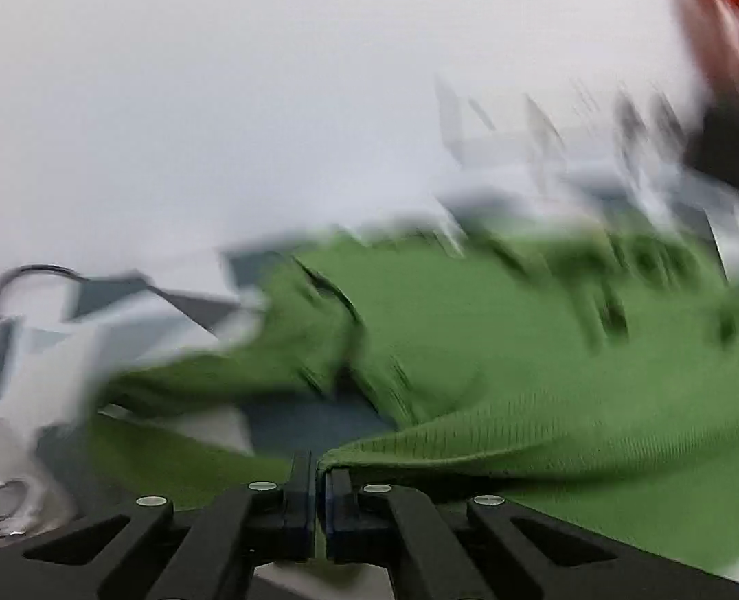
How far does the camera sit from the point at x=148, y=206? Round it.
Approximately 53 cm.
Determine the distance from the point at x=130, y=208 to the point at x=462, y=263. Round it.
Approximately 36 cm.
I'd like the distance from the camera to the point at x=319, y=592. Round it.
Approximately 21 cm.
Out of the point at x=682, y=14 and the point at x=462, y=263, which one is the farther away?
The point at x=682, y=14.
